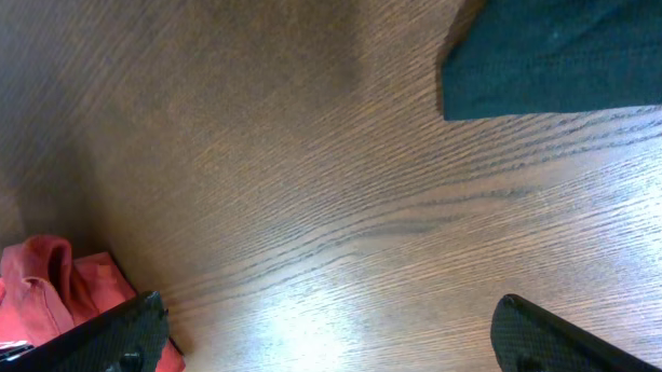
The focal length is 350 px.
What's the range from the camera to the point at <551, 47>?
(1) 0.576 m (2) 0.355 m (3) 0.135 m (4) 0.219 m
3

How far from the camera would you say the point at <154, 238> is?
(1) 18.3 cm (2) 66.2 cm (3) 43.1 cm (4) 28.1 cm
4

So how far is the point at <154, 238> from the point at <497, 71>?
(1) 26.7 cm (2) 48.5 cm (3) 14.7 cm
1

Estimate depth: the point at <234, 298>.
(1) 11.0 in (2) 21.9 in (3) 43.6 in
1

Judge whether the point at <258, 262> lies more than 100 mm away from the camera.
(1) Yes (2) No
1

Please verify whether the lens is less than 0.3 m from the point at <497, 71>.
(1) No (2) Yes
2

